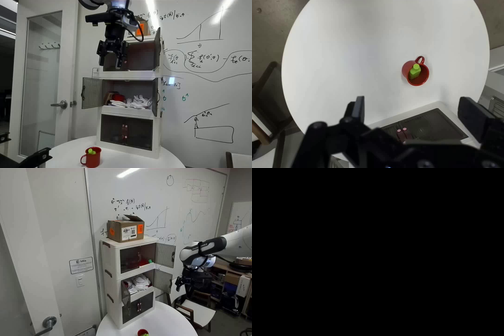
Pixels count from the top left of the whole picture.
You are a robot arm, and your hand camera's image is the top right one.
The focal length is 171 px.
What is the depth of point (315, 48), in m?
0.618
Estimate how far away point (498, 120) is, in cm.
11.7
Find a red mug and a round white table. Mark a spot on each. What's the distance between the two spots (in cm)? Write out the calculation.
Red mug: pixel (424, 75), depth: about 66.3 cm
Round white table: pixel (344, 58), depth: about 65.0 cm
Offset in the image plane: about 31.3 cm
Depth offset = 66.3 - 65.0 = 1.3 cm
Total distance = sqrt(offset in the image plane^2 + depth offset^2) = sqrt(31.3^2 + 1.3^2) = 31.3 cm
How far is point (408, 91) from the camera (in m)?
0.748
